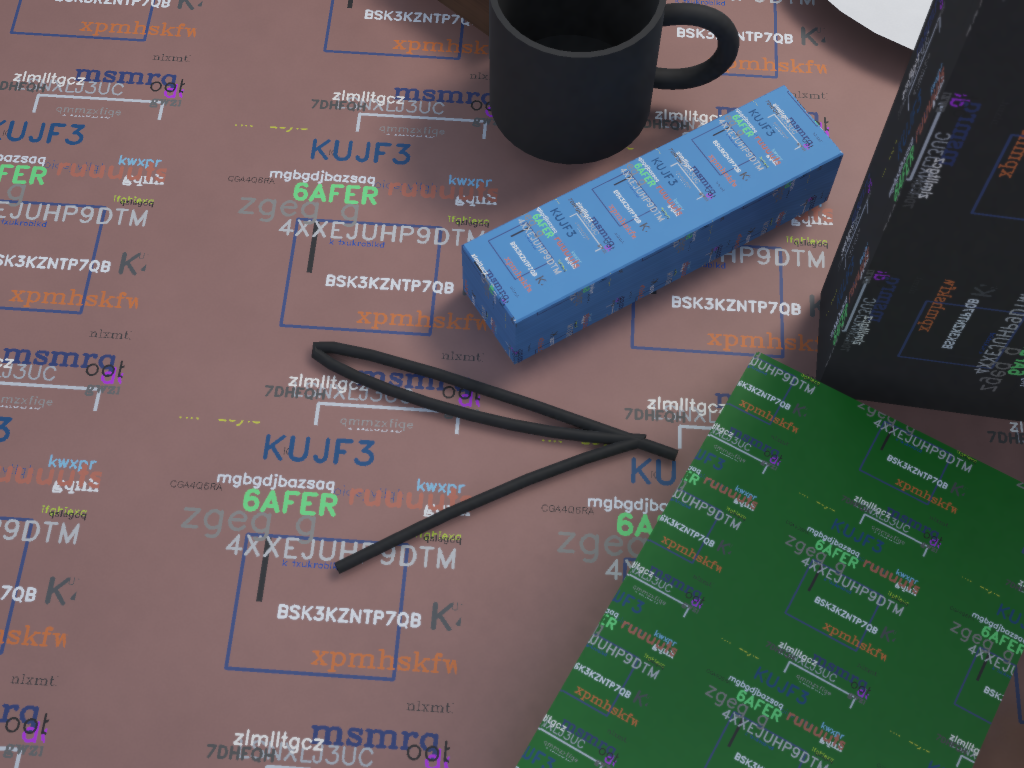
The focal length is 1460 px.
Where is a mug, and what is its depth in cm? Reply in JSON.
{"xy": [593, 86], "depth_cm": 64.7}
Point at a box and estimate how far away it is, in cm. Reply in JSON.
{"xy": [648, 223], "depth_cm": 63.7}
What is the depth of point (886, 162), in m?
0.541
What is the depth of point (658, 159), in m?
0.653
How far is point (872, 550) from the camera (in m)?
0.576
